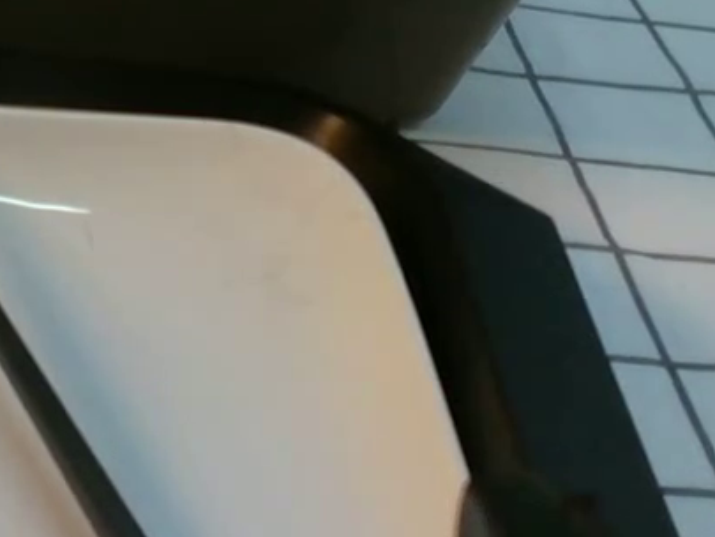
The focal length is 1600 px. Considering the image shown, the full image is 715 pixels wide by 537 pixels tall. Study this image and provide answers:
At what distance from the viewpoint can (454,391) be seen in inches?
12.90

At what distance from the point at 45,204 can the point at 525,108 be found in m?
0.161

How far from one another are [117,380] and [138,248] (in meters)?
0.037

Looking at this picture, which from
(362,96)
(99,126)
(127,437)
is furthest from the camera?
(362,96)

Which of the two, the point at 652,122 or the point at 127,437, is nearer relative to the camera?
the point at 127,437

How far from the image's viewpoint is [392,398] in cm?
32.0

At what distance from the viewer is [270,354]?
33.1 cm

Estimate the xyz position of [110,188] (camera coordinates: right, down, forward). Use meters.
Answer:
(-0.054, -0.017, 0.346)

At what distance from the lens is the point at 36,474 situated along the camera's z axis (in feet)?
0.966

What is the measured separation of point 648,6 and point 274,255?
0.706ft

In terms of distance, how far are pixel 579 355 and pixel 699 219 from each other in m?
0.108

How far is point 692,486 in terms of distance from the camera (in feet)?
1.150

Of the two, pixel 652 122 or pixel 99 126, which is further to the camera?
pixel 652 122

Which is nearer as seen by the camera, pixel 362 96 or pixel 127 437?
pixel 127 437

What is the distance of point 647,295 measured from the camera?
1.306ft

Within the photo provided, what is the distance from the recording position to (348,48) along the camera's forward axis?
1.333 feet

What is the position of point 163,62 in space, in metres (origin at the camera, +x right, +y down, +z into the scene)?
(-0.049, -0.053, 0.406)

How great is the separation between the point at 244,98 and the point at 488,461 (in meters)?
0.131

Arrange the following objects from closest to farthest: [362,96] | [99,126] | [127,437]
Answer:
[127,437], [99,126], [362,96]

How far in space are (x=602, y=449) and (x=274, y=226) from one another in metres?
0.083

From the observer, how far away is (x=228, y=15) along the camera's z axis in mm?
394

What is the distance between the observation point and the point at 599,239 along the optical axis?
41.2cm

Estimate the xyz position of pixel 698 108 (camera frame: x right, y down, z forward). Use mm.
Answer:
(95, -46, 472)
